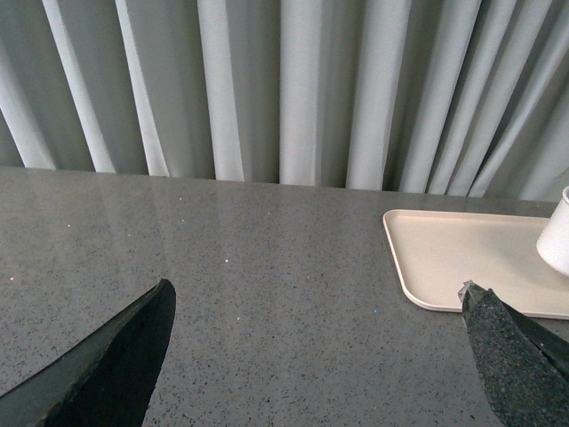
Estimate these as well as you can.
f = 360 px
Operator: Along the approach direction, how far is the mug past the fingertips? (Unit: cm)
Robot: 27.4
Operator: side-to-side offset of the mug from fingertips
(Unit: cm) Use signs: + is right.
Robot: 31.6
